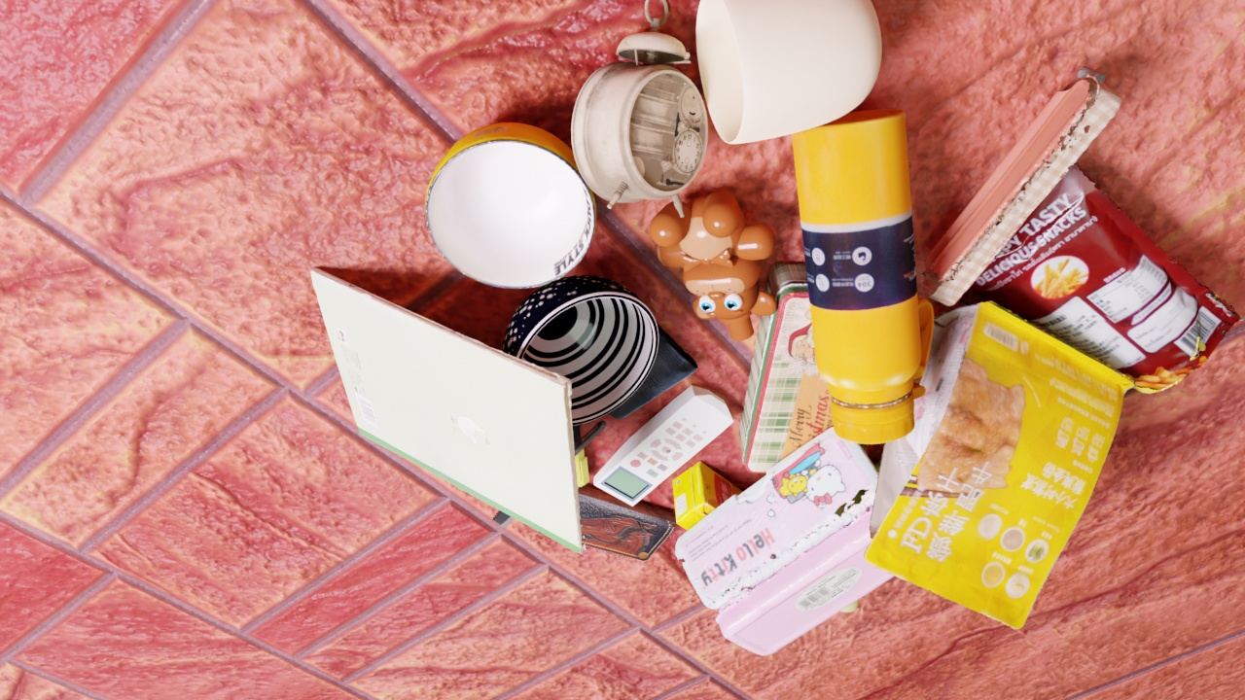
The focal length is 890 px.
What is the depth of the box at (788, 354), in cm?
76.2
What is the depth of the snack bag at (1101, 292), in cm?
71.2
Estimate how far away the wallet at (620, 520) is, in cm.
89.1
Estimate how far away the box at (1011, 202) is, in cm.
64.5
